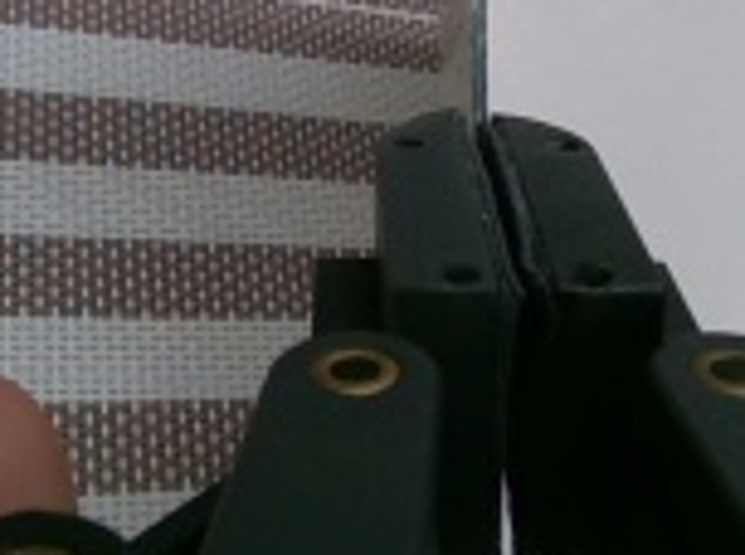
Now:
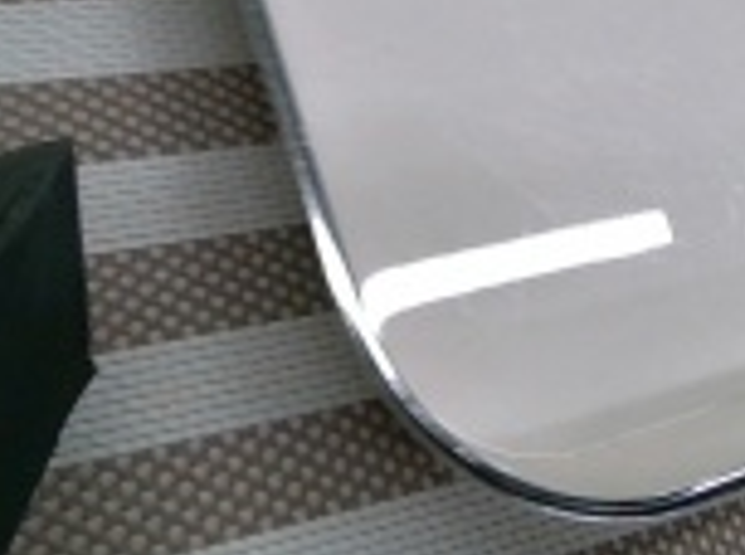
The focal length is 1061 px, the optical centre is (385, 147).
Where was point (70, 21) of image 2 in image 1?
[214, 64]
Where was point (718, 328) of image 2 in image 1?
hidden
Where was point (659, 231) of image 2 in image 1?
hidden
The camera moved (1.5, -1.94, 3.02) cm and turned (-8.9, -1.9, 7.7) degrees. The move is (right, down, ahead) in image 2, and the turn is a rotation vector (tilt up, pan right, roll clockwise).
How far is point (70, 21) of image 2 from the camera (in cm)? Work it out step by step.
In image 1: (214, 64)
Lens distortion: small
With the camera's turn undone = (214, 64) rotated by (8.9, 1.9, -7.7) degrees = (225, -82)
Shift in x = 225 − 70 = 155 px
Pixels from centre = 225 − 385 = -160 px
Depth = (focal length × move right − pixels from centre × move ahead) / shift = (1061 × 1.5 − (-160) × 3.02) / 155 = (1591.5 − (-483.2)) / 155 = 2074.7 / 155 = 13.4 cm
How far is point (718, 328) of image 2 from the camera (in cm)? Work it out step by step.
In image 1: hidden, so can't triangulate
Depth ≈ 14.6 cm
